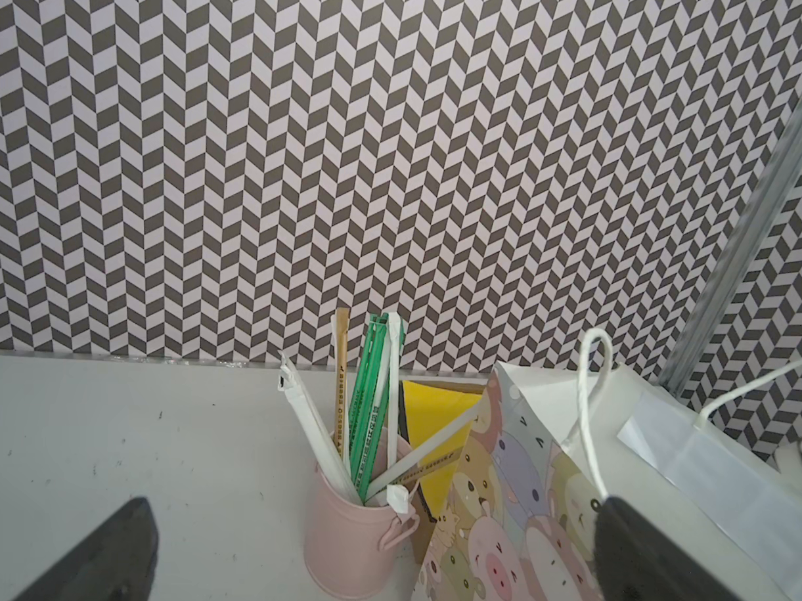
Should a rope on the cartoon-printed paper bag seen at (534, 496) be pulled leftwards to centre it in the frame?

yes

If you cut the picture in two and binned the half with the part of the cartoon-printed paper bag seen at (534, 496), which half, left or right, did you bin?

right

